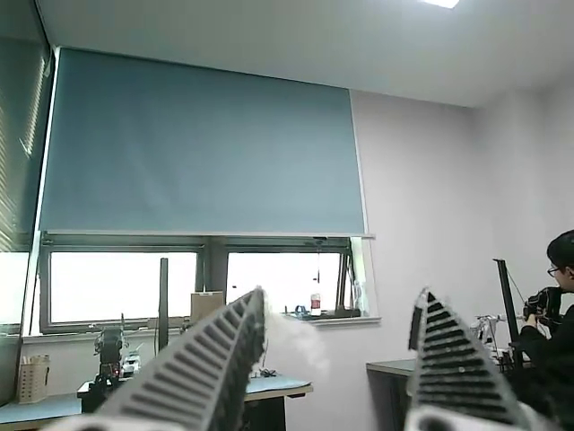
- the blue roller blind at column 198, row 145 z distance from camera (cm): 193
- approx. length of the blue roller blind at column 198, row 145 (cm): 146
